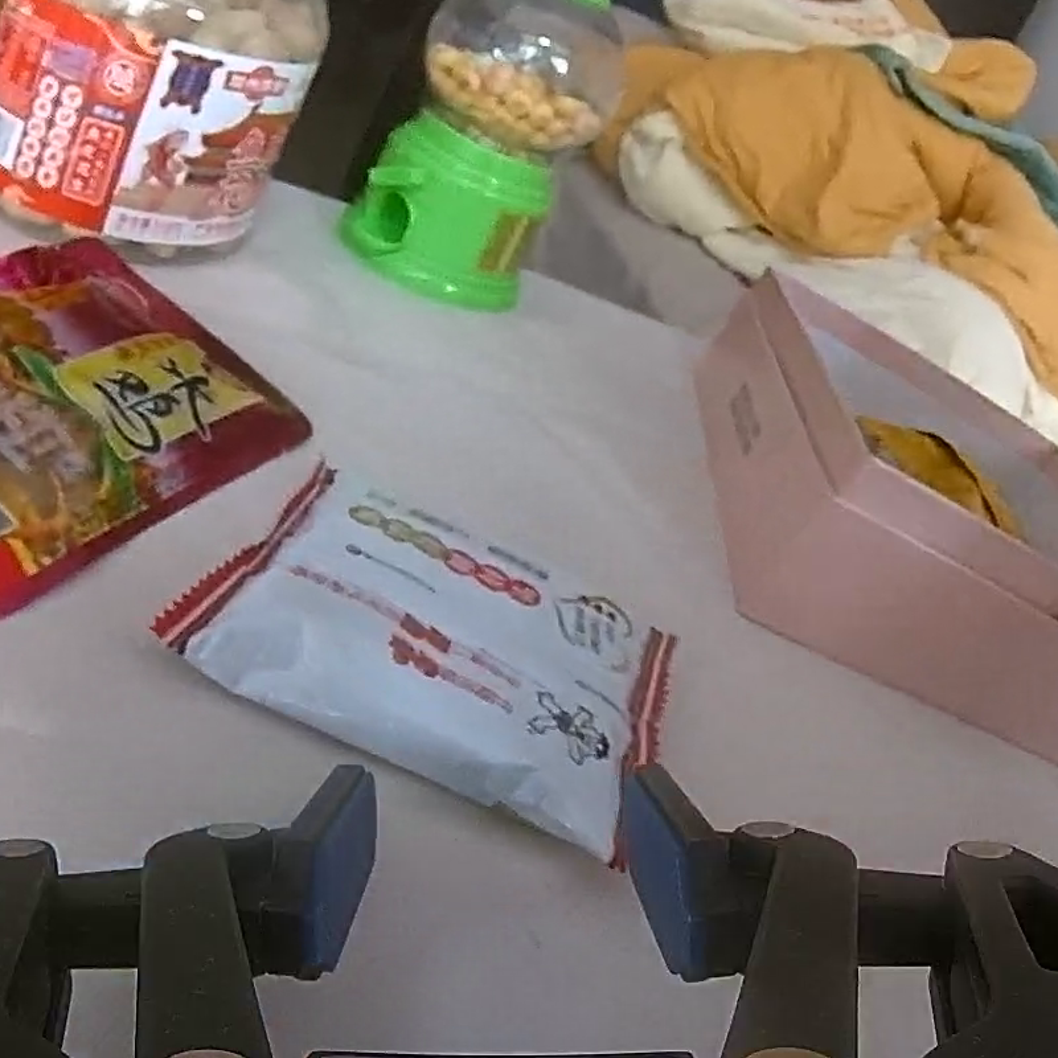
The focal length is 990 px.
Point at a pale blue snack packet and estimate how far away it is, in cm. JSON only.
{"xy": [441, 655], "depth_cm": 19.8}
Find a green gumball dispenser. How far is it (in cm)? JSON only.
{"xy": [480, 139], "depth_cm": 37.8}
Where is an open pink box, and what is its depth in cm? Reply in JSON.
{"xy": [943, 523], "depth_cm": 28.5}
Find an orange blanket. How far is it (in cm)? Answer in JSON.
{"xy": [877, 152], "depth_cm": 99.5}
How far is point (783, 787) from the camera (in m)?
0.25
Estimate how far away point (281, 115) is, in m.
0.31
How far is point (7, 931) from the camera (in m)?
0.07
